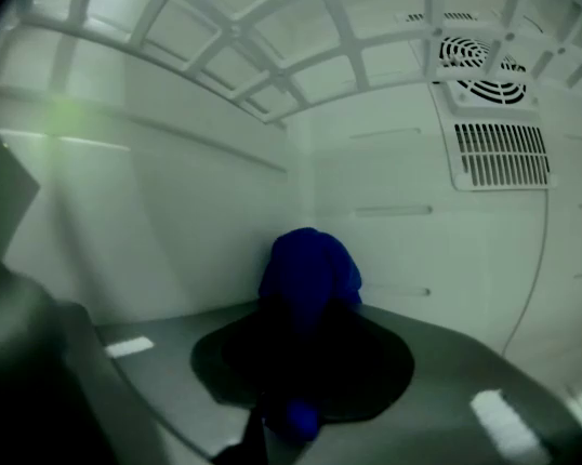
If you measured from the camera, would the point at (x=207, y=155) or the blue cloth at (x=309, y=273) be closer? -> It looks like the point at (x=207, y=155) is nearer.
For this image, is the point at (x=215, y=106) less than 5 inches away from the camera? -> Yep.
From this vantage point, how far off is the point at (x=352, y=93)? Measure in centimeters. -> Approximately 6.7 centimeters.
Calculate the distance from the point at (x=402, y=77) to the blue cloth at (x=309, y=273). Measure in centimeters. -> ~11.7 centimeters
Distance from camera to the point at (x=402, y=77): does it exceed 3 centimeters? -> Yep.
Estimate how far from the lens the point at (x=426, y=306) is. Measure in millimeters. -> Close to 93 millimeters.
